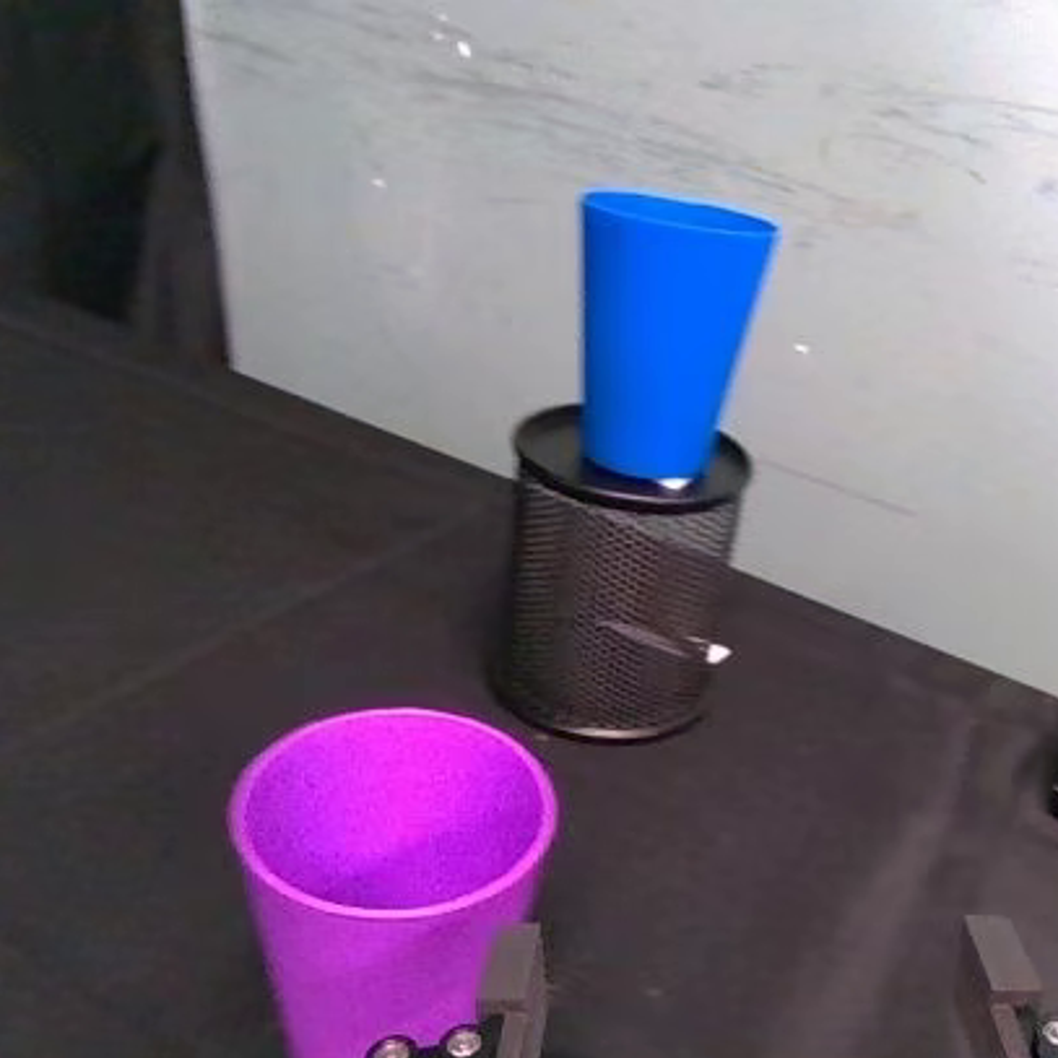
[INFO] greater camera distance (the purple cup at column 393, row 833, the blue cup at column 669, row 266): the blue cup
[INFO] the blue cup at column 669, row 266 real-world length: 9.2 cm
[INFO] grip width for the blue cup at column 669, row 266: 5.1 cm
[INFO] 3D distance between the purple cup at column 393, row 833 and the blue cup at column 669, row 266: 17.6 cm
